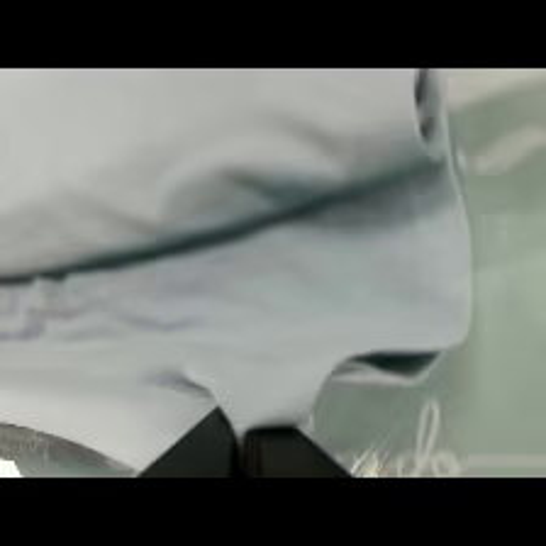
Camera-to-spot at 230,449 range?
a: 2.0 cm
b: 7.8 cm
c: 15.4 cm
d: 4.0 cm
c
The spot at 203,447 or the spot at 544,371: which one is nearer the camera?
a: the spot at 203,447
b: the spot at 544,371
a
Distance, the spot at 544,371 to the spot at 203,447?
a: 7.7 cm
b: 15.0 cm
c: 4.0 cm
b
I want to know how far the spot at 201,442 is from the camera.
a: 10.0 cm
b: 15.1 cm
b
